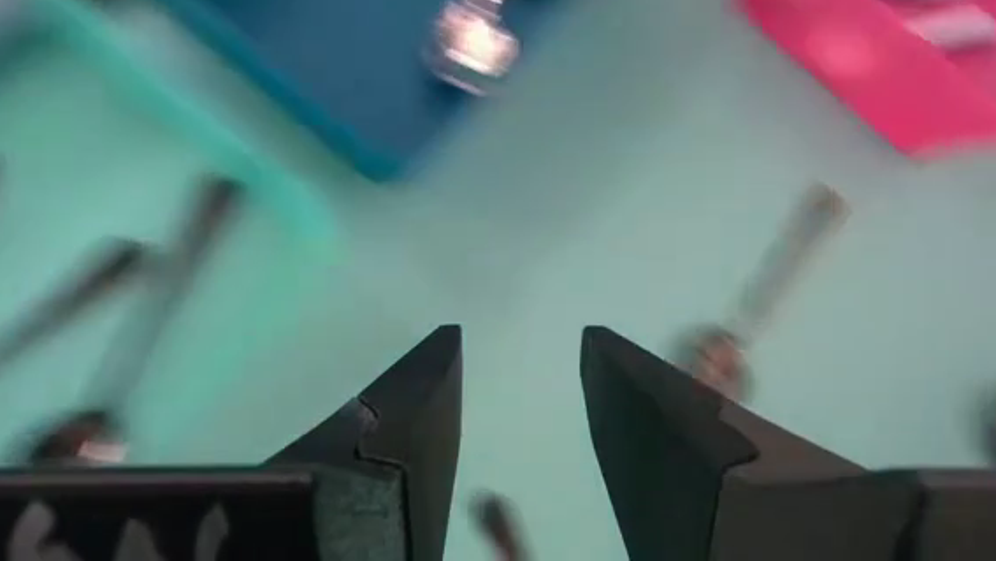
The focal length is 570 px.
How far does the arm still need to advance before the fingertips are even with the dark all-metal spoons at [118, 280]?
0.146 m
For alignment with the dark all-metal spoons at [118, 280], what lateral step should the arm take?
left 0.176 m
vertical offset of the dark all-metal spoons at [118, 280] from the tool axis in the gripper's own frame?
down 0.048 m
